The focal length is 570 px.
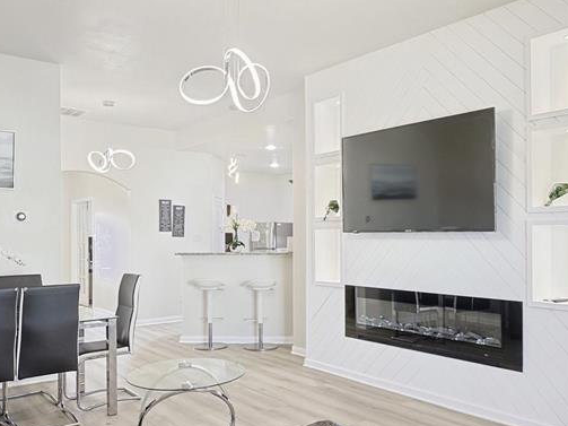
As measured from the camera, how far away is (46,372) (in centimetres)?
409

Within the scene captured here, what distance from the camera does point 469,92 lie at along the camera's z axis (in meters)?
4.44

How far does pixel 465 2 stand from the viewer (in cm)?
420

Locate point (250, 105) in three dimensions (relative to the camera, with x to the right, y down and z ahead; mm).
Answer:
(-405, -1318, 7125)

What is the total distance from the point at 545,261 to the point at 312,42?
272 cm

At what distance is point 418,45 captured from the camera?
4881 mm

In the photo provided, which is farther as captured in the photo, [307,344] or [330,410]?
[307,344]

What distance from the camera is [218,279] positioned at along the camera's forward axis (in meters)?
7.42

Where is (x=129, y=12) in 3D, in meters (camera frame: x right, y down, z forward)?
(-1.19, -1.54, 4.54)

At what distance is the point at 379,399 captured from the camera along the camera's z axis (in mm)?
4721

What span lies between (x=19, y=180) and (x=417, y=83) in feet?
12.6

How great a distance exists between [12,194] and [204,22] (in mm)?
2545

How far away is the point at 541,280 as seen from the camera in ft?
13.1

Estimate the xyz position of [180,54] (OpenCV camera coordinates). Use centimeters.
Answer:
(-97, -148, 549)

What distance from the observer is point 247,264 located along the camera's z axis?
7.43 meters

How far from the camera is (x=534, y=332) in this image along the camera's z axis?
12.8 ft

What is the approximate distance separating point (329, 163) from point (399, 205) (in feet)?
3.94

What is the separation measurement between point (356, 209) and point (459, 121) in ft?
4.37

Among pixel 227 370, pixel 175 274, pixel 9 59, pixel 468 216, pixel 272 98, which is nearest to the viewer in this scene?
pixel 227 370

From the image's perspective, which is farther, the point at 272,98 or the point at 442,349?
the point at 272,98

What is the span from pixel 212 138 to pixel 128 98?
62.4 inches

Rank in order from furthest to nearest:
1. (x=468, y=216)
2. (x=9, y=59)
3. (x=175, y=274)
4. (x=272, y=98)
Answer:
(x=175, y=274), (x=272, y=98), (x=9, y=59), (x=468, y=216)

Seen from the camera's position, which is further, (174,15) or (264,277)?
(264,277)
